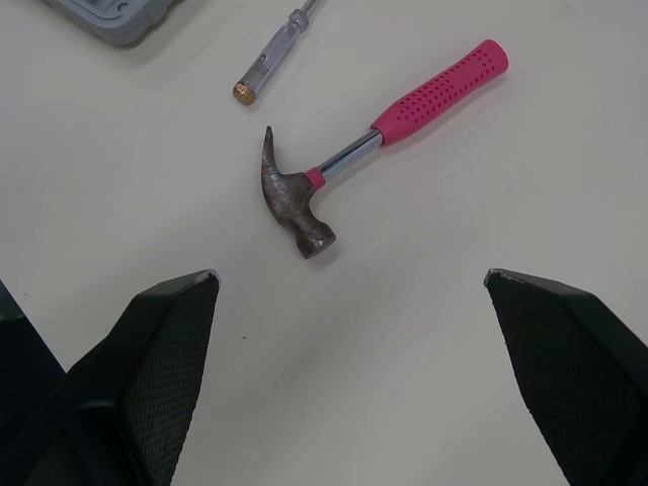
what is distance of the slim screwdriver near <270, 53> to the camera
approx. 23.1 centimetres
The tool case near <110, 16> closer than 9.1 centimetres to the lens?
nope
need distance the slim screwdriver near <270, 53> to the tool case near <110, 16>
approx. 8.9 centimetres
